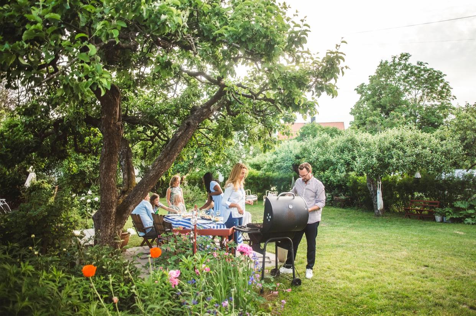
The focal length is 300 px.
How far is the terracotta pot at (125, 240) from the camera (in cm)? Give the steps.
Opposite edges: (126, 232), (121, 249)
Actual span: about 37.7 cm
Span in pixels = sqrt((126 - 121)^2 + (249 - 232)^2) = 18 px
Depth = focal length * actual span / span in pixels = 300 * 37.7 / 18 = 628.3 cm
